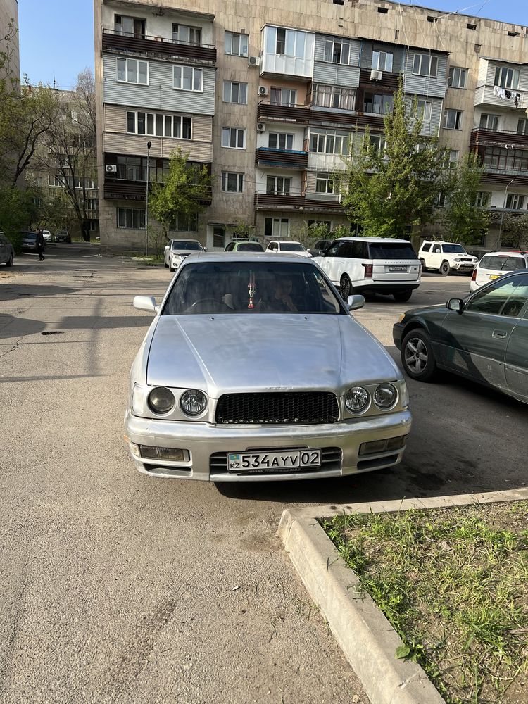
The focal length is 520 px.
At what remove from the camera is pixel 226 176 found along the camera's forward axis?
3988cm

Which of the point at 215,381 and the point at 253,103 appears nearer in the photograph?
the point at 215,381

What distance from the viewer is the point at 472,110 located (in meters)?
44.7

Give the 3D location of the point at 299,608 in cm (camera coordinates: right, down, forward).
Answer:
(18, 129, 259)

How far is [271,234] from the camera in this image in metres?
41.2

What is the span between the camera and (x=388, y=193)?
35.5 m

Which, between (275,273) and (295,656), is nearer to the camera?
(295,656)

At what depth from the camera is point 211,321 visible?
4.38 m

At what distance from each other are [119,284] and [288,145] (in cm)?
2647

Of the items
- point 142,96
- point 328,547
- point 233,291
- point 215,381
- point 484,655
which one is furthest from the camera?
point 142,96

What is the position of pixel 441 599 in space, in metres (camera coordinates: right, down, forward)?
(0.83, 1.16, 2.42)

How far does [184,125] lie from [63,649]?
132 feet

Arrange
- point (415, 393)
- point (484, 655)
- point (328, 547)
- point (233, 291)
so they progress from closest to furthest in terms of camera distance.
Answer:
1. point (484, 655)
2. point (328, 547)
3. point (233, 291)
4. point (415, 393)

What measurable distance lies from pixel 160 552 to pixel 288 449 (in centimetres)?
97

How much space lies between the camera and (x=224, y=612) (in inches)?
102

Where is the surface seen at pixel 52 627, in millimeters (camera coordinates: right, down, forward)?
(-1000, 1303, 2439)

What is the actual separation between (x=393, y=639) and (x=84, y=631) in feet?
4.64

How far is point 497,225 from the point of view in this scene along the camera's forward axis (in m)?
46.0

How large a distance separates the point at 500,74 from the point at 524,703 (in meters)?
52.4

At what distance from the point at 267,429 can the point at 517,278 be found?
4.03 metres

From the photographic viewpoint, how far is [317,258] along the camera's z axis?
17422mm

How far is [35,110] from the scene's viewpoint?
3512 cm

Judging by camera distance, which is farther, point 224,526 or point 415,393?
point 415,393
